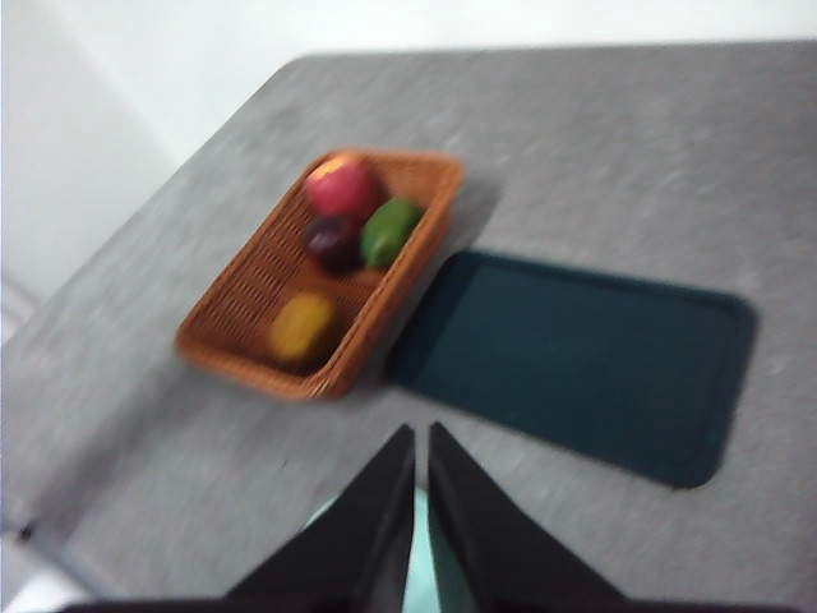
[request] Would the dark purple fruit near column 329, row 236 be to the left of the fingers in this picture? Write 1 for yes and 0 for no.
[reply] 1
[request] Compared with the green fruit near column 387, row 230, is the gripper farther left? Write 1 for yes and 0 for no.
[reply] 0
